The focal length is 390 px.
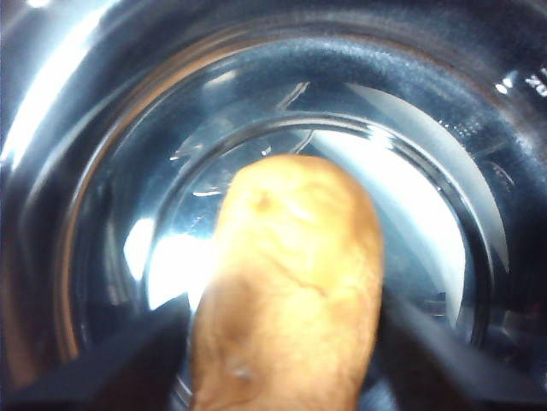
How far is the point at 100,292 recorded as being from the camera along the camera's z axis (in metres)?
0.16

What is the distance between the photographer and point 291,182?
10.5 cm

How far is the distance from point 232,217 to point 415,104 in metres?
0.08

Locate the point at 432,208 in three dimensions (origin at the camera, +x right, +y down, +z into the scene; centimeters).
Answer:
(6.0, 0.2, 15.5)

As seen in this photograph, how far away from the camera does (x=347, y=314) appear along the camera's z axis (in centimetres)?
9.6

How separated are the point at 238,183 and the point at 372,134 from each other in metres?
0.07

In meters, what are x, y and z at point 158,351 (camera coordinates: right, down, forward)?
(-0.029, 0.035, 0.093)

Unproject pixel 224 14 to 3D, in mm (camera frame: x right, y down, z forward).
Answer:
(-18, -60, 123)

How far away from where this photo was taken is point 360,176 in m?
0.16

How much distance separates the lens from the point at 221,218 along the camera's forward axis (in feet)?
0.36

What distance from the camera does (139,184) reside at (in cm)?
16.0

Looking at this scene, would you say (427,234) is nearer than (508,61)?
No

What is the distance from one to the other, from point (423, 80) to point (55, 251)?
149 mm

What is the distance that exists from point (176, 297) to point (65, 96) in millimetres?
73

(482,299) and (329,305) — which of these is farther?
(482,299)

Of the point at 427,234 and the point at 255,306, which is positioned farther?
the point at 427,234

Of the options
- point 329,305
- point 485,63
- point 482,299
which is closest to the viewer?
point 329,305

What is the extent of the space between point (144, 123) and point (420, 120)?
0.10 metres

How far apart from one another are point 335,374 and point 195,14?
11.0 centimetres

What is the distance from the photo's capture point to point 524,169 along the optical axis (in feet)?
0.42

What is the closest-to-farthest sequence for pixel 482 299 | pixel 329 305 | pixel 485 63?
1. pixel 329 305
2. pixel 485 63
3. pixel 482 299

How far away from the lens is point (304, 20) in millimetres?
122

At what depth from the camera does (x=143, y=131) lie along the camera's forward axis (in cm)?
15.1
